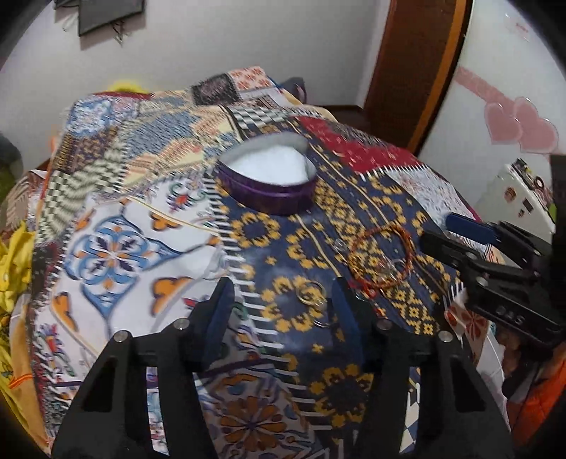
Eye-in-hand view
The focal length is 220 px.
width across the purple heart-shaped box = 0.088 metres.
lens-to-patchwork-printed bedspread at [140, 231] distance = 0.167 metres.
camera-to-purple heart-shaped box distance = 0.183 metres.
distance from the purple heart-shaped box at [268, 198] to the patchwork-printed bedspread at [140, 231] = 0.122 metres.
